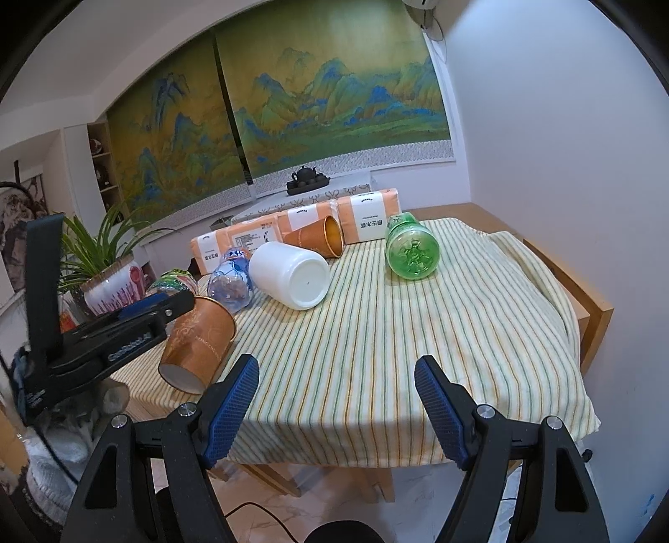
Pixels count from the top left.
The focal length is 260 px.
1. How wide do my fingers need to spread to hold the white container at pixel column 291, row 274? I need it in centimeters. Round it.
About 7 centimeters across.
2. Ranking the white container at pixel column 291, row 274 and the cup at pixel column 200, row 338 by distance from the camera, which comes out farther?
The white container is further away.
